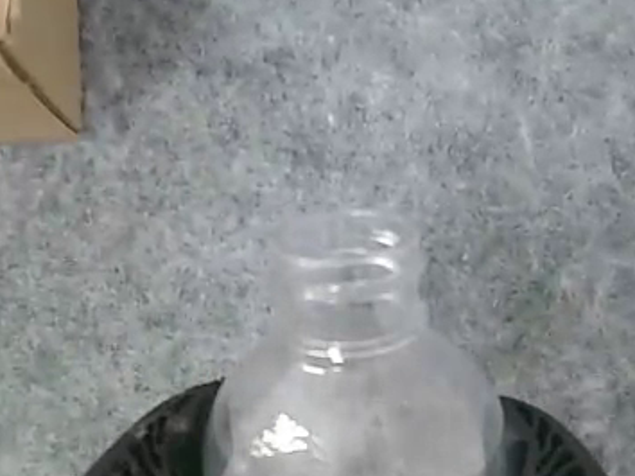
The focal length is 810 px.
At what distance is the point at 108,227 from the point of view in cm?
19.1

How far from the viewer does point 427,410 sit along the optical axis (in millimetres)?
128

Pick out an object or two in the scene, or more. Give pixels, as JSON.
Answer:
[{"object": "clear uncapped bottle", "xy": [350, 467]}]

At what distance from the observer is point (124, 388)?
18.5 cm

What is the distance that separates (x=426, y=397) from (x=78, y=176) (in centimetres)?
10.5

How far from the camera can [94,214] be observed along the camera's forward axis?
192 millimetres

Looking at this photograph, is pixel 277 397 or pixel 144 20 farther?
pixel 144 20

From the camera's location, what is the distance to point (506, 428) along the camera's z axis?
0.414ft

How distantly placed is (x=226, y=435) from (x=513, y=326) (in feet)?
0.290

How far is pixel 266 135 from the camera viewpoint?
0.644 ft

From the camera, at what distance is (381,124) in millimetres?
198

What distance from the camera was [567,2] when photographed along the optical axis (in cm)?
20.5

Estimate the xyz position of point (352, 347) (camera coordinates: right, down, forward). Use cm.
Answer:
(0.6, 1.8, 13.4)

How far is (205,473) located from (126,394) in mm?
64

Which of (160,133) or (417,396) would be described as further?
(160,133)

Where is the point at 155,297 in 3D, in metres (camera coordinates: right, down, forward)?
(-0.037, 0.014, 0.189)

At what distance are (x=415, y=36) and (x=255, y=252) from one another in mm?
66
